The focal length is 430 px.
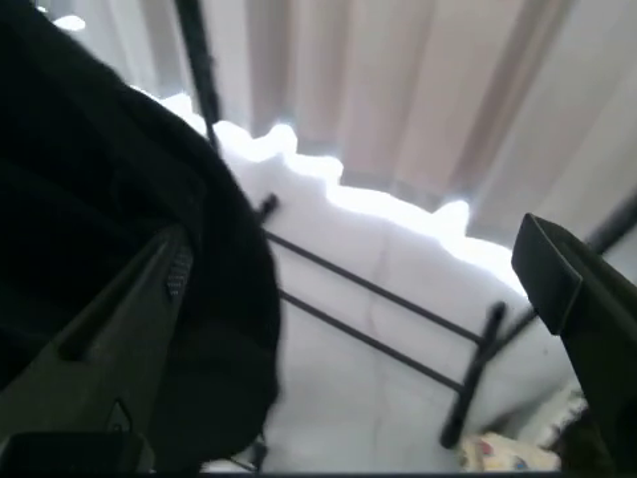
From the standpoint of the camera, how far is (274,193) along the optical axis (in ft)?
4.11

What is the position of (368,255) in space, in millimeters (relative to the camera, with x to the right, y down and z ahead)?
(134, 45, 1150)

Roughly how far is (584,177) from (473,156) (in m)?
0.25

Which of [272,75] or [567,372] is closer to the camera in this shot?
[567,372]

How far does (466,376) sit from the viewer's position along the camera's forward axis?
0.99 meters

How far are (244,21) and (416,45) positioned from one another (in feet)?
1.62

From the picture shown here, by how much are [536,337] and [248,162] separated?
924 mm

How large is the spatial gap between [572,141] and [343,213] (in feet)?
1.92

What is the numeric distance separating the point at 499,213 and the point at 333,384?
623 mm

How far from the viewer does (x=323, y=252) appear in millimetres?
1155

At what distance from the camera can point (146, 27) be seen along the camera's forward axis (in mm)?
1323

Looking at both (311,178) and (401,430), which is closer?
(401,430)

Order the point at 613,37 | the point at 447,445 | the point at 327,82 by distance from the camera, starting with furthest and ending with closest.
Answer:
the point at 327,82 → the point at 447,445 → the point at 613,37

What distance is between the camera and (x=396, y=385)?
0.98 meters

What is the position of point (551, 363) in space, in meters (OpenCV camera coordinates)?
(0.557, 0.297, 1.008)

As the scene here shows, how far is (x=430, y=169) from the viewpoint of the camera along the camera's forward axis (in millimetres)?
1146

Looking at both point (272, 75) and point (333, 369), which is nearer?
point (333, 369)

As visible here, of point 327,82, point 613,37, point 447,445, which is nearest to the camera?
point 613,37

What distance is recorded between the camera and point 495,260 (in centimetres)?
113.5

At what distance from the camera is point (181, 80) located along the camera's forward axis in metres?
1.41

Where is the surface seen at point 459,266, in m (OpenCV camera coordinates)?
(0.374, 0.072, 1.129)

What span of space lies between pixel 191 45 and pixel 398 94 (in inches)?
21.16

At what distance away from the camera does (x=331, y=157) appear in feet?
4.29
